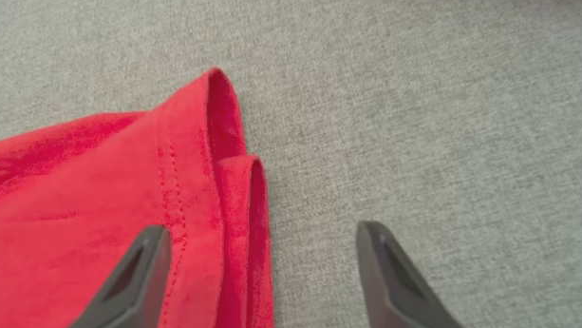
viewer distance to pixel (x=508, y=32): 15.9 centimeters.
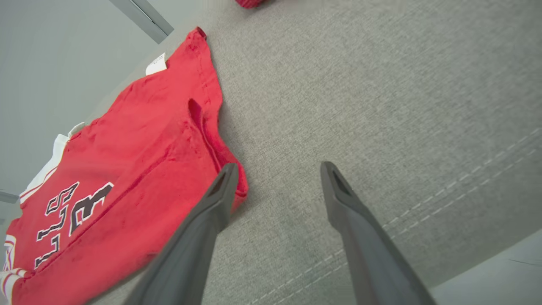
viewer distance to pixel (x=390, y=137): 10.4 centimeters.
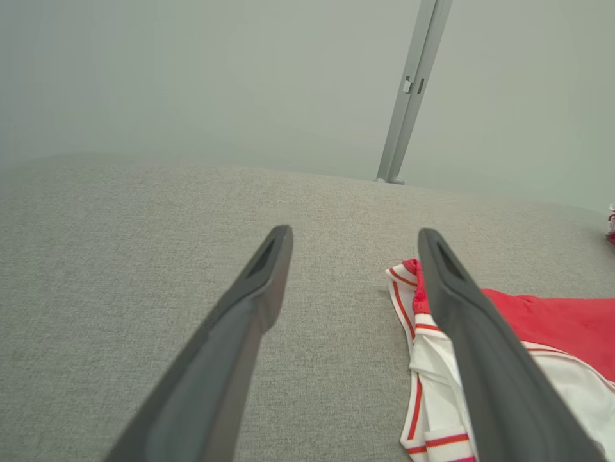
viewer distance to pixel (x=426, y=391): 20.9 centimeters.
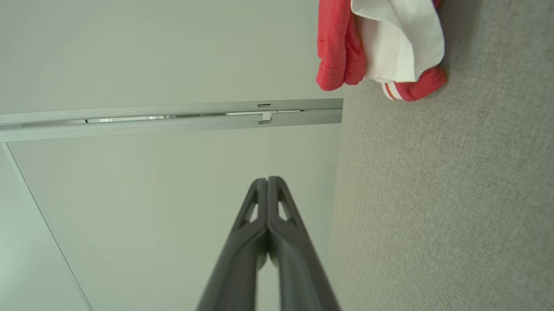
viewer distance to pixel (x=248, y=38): 66.5 centimeters.
